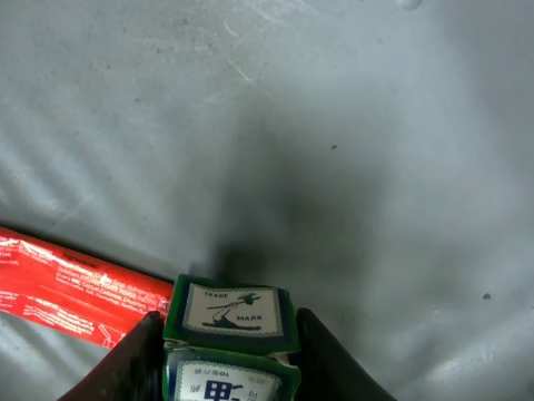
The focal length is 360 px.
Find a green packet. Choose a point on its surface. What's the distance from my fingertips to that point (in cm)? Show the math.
Where the fingertips would meet: at (228, 329), depth ≈ 9.5 cm
Green packet: at (234, 318), depth ≈ 8.3 cm
Ahead = object depth - fingertip depth = 8.3 - 9.5 = -1.2 cm
Right of the fingertips ≈ 0.2 cm
Down from the fingertips ≈ -0.7 cm
Total distance = √(ahead² + right² + down²) = √((-1.2)² + 0.2² + (-0.7)²) = 1.4 cm
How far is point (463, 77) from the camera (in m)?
0.10
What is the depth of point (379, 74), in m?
0.10
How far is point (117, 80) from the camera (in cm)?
10.3
